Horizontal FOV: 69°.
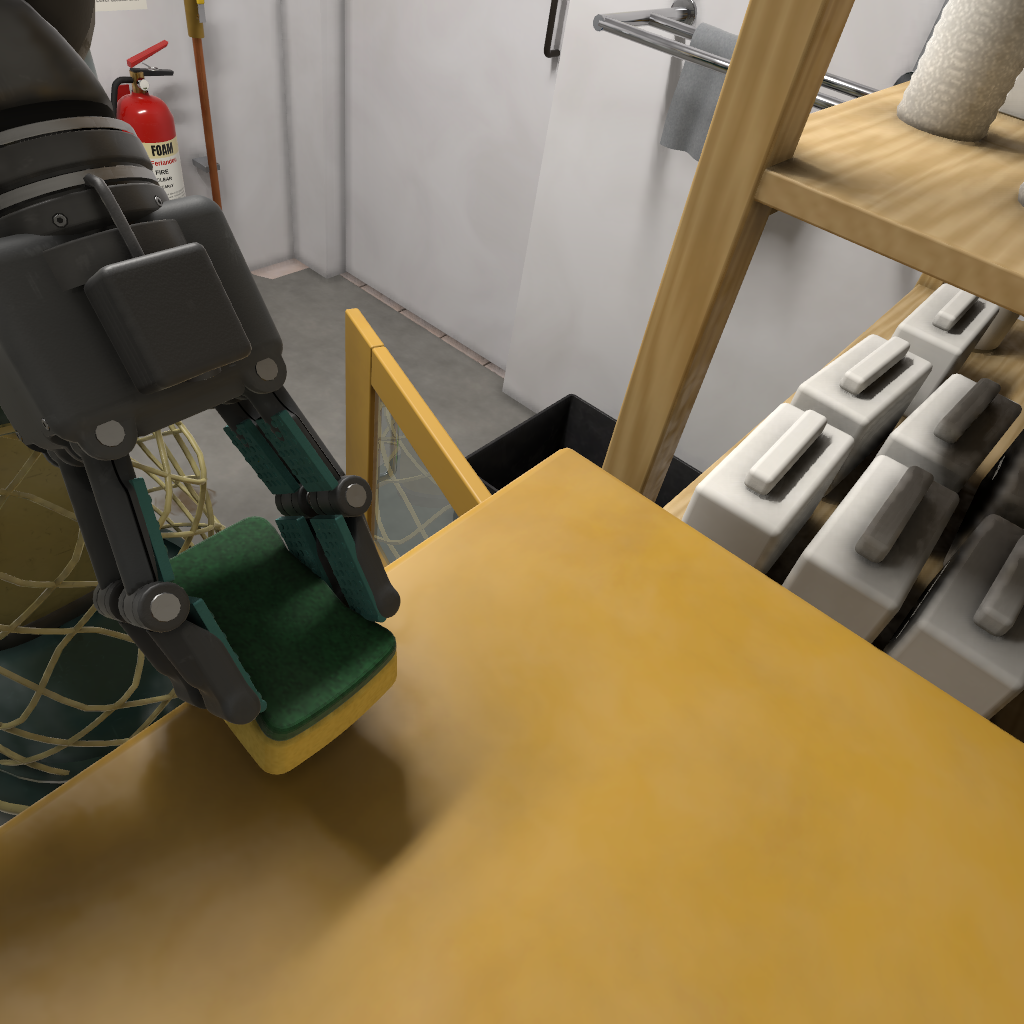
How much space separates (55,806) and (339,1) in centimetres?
247.9

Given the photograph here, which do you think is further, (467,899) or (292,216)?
(292,216)

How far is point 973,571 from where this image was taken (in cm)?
63.1

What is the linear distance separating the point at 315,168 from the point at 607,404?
1292mm

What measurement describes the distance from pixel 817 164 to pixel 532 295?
5.688 feet

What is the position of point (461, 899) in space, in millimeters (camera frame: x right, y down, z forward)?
(-20, 150, 288)

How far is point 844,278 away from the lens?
1.537 meters

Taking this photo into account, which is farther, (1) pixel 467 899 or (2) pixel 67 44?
(1) pixel 467 899

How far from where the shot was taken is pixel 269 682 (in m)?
0.272

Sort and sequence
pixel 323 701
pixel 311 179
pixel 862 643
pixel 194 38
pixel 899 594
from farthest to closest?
1. pixel 311 179
2. pixel 194 38
3. pixel 899 594
4. pixel 862 643
5. pixel 323 701

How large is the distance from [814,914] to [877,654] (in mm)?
156

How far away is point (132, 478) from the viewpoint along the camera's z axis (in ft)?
0.763

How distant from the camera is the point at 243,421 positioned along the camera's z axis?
0.940 ft

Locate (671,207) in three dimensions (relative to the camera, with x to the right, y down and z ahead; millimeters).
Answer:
(368, -702, 1712)

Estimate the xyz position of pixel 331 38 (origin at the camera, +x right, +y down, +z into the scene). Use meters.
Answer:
(-0.535, -1.404, 2.202)

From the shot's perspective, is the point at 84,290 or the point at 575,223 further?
the point at 575,223

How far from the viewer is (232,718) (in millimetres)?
248

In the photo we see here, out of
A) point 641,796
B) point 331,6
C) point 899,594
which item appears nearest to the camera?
point 641,796

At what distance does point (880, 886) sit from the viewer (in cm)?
31.7

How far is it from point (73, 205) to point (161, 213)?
0.086ft

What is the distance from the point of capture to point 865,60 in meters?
1.340

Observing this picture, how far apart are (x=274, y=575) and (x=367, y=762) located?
91mm

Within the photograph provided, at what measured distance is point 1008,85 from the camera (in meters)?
0.493
